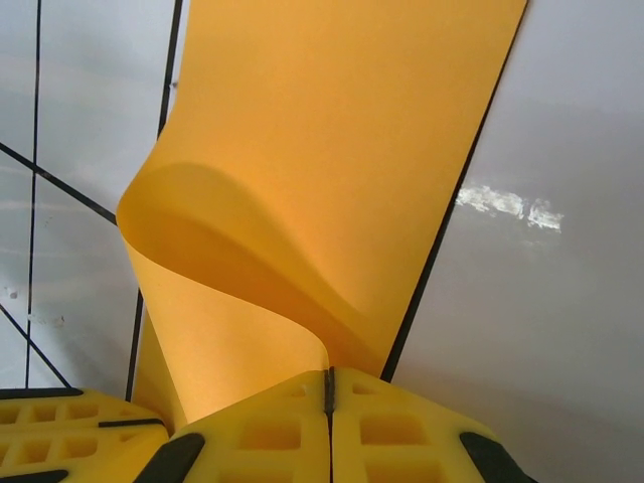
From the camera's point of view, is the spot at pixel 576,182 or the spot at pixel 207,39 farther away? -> The spot at pixel 207,39 is further.
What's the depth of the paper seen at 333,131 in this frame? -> Approximately 4 in.
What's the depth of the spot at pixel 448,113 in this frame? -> Around 3 in.
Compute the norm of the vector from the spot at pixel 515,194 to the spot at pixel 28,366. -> Looks like 11 in.
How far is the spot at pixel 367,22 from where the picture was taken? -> 3 in from the camera.
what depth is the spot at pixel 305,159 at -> 4 in, roughly.
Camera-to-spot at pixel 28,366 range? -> Looks like 9 in.
